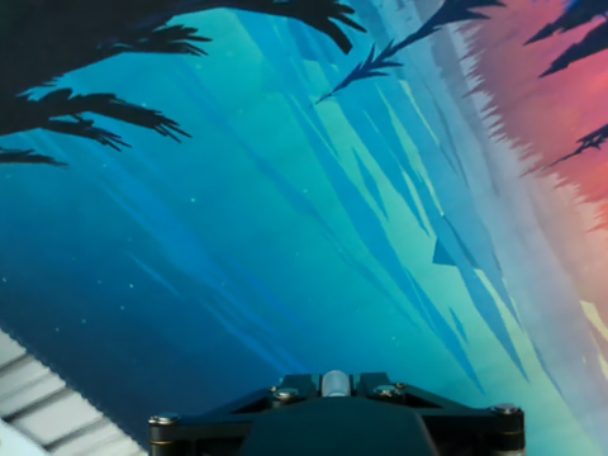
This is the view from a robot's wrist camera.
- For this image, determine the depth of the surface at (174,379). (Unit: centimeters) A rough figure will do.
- roughly 45 centimeters
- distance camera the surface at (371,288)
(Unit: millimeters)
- roughly 395 millimeters
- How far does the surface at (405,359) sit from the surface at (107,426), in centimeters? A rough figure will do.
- roughly 25 centimeters
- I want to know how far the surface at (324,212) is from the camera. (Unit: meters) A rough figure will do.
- roughly 0.37 meters
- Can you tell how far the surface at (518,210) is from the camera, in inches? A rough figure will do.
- roughly 14 inches
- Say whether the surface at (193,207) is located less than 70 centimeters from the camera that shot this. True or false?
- true
